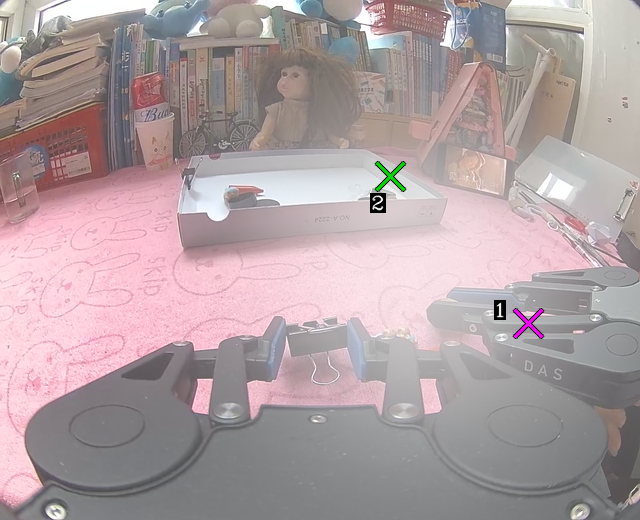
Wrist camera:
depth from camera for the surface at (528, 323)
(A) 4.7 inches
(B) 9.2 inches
A
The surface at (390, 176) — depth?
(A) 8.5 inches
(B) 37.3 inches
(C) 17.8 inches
C
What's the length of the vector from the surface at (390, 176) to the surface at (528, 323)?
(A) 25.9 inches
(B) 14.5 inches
B
